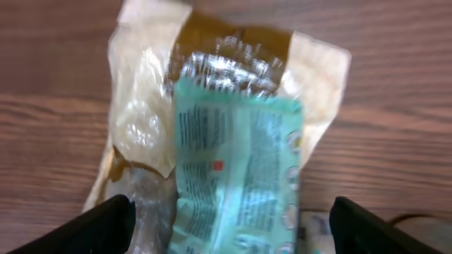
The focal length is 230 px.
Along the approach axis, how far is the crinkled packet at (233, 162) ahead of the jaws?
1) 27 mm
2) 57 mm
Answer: 1)
